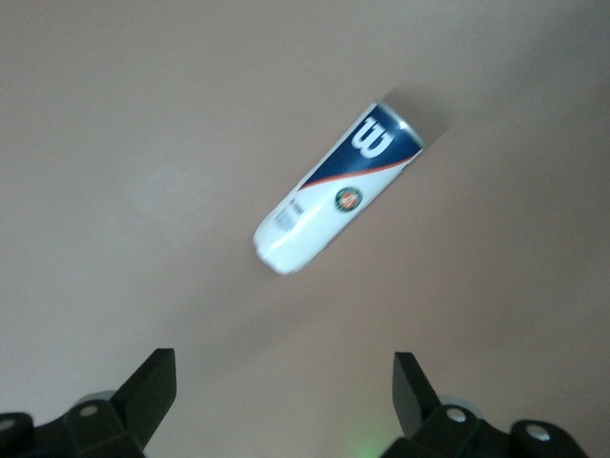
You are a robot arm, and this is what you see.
> What distance is the can at (379, 143) from the camera at? I need it in cm. Roughly is fine. Spell it out.
Thirty-six centimetres.
> From this photo, how wide is the can at (379, 143)? I need it in cm. Roughly is fine. Spell it out.
Seven centimetres.
> Report the longest visible dimension of the can at (379, 143). I need it in cm. Roughly is fine. Spell it out.
Twenty-one centimetres.
